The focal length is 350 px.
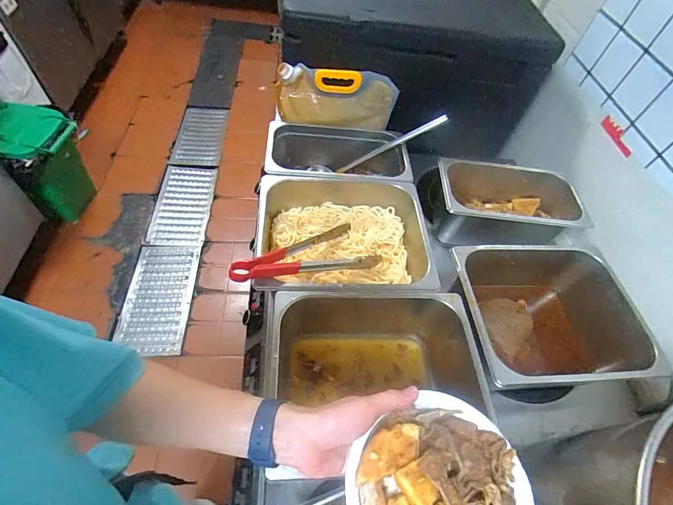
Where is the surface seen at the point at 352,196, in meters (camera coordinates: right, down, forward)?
(0.036, -0.124, 0.778)

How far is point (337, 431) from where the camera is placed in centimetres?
31.9

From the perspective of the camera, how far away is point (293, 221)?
0.753 metres

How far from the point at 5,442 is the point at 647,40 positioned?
116.9 cm

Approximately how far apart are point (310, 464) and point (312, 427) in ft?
0.123

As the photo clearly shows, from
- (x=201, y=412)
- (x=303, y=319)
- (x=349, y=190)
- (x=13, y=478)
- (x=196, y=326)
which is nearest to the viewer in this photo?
(x=13, y=478)

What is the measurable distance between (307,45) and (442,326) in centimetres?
71.9

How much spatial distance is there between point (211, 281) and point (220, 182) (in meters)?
0.748

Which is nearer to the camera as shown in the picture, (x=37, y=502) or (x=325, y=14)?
(x=37, y=502)

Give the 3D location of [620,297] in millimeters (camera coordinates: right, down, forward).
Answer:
(554, 87, 678)

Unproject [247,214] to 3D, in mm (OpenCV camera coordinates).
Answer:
(-530, -230, 2084)

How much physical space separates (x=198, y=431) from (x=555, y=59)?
41.70 inches

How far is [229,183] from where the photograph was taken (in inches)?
87.34

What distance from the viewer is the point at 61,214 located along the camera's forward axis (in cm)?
180.7

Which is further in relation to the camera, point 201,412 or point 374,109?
point 374,109

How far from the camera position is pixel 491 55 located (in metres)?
0.876

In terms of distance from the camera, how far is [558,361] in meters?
0.714

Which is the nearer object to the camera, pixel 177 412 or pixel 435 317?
pixel 177 412

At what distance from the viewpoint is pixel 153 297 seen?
65.84 inches

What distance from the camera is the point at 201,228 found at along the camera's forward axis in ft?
6.572

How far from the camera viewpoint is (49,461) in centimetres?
26.8

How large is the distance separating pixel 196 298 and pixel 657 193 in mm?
1689

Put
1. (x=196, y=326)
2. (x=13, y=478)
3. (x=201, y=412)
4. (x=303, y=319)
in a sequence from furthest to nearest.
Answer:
(x=196, y=326) → (x=303, y=319) → (x=201, y=412) → (x=13, y=478)
